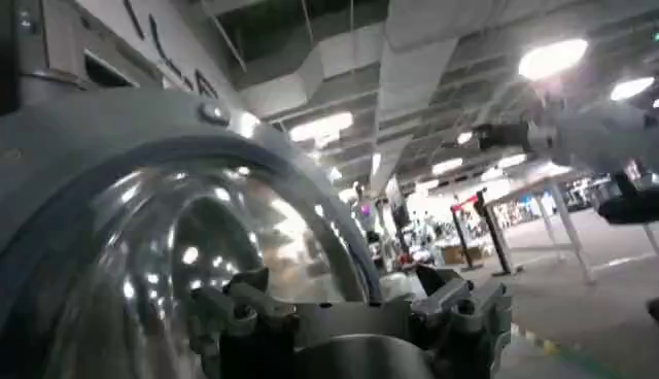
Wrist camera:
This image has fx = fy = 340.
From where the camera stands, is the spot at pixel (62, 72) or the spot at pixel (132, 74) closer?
The spot at pixel (62, 72).
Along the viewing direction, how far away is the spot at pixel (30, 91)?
~37.9 centimeters.
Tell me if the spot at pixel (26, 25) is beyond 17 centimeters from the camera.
Yes.
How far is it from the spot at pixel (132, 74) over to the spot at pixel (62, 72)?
~12.9 centimeters.
